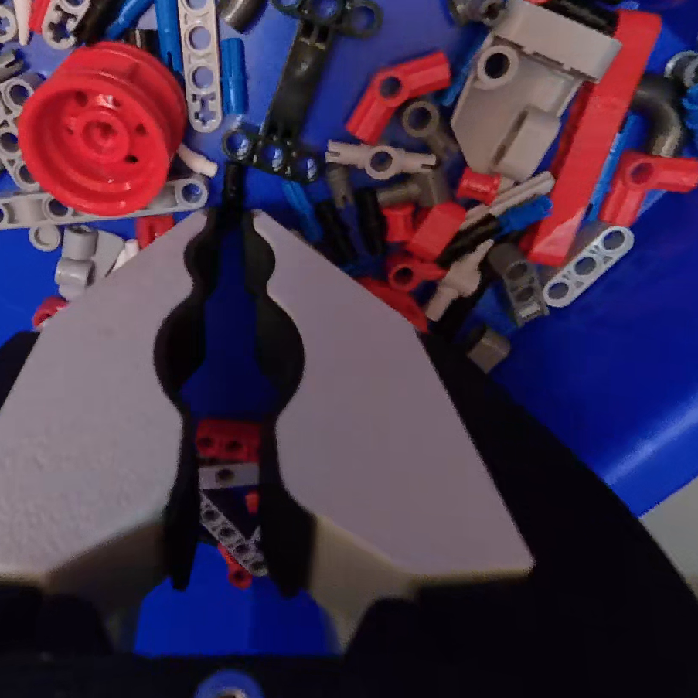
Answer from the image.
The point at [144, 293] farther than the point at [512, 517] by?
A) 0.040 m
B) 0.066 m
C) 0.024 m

C) 0.024 m

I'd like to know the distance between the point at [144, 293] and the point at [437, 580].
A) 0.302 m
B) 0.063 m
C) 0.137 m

B) 0.063 m

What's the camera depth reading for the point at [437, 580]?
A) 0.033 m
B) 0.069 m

B) 0.069 m

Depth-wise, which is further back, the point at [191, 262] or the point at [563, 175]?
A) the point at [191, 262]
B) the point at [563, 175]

B) the point at [563, 175]

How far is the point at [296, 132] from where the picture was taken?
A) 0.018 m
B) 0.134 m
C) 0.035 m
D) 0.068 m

B) 0.134 m

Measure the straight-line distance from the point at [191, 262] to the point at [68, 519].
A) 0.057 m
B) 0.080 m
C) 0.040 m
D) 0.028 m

A) 0.057 m

